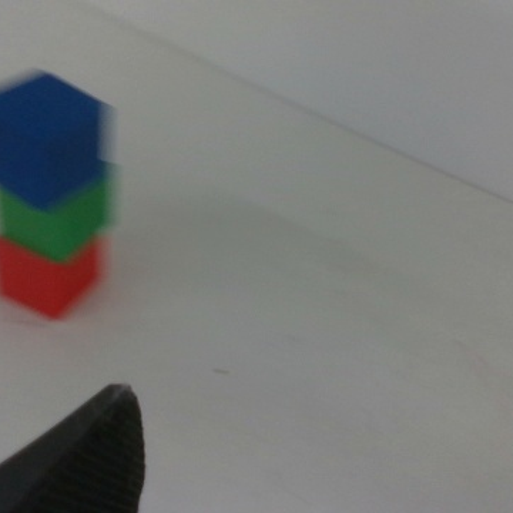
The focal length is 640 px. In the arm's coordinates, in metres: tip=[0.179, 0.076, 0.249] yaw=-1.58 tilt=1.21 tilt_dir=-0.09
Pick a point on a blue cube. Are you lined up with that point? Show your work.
Blue cube: pixel (42, 131)
Going straight down, the gripper lands: below the picture
Offset right in the picture ≈ -0.128 m
Offset up in the picture ≈ 0.232 m
Picture right, in the arm's axes = (cos(yaw), sin(yaw)) = (cos(-1.58), sin(-1.58)) = (-0.009, -1.000)
Picture up, in the arm's axes = (-sin(yaw), cos(yaw)) = (1.000, -0.009)
Move = offset right × picture right + offset up × picture up = -0.128 × (-0.009, -1.000) + 0.232 × (1.000, -0.009) = (0.233, 0.126) m
Goal = tip + move = (0.179, 0.076) + (0.233, 0.126) = (0.412, 0.202) m
Distance to move = √(0.233² + 0.126²) = 0.265 m
Lined up (within 0.02 m)? 0.265 ≥ 0.02, so no
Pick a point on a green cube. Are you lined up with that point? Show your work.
Green cube: pixel (54, 220)
Going straight down, the gripper lands: below the picture
Offset right in the picture ≈ -0.122 m
Offset up in the picture ≈ 0.230 m
Picture right, in the arm's axes = (cos(yaw), sin(yaw)) = (cos(-1.58), sin(-1.58)) = (-0.009, -1.000)
Picture up, in the arm's axes = (-sin(yaw), cos(yaw)) = (1.000, -0.009)
Move = offset right × picture right + offset up × picture up = -0.122 × (-0.009, -1.000) + 0.230 × (1.000, -0.009) = (0.231, 0.120) m
Goal = tip + move = (0.179, 0.076) + (0.231, 0.120) = (0.410, 0.196) m
Distance to move = √(0.231² + 0.120²) = 0.260 m
Lined up (within 0.02 m)? 0.260 ≥ 0.02, so no
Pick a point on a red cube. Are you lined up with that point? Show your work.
Red cube: pixel (47, 272)
Going straight down, the gripper lands: below the picture
Offset right in the picture ≈ -0.128 m
Offset up in the picture ≈ 0.230 m
Picture right, in the arm's axes = (cos(yaw), sin(yaw)) = (cos(-1.58), sin(-1.58)) = (-0.009, -1.000)
Picture up, in the arm's axes = (-sin(yaw), cos(yaw)) = (1.000, -0.009)
Move = offset right × picture right + offset up × picture up = -0.128 × (-0.009, -1.000) + 0.230 × (1.000, -0.009) = (0.231, 0.126) m
Goal = tip + move = (0.179, 0.076) + (0.231, 0.126) = (0.410, 0.202) m
Distance to move = √(0.231² + 0.126²) = 0.263 m
Lined up (within 0.02 m)? 0.263 ≥ 0.02, so no
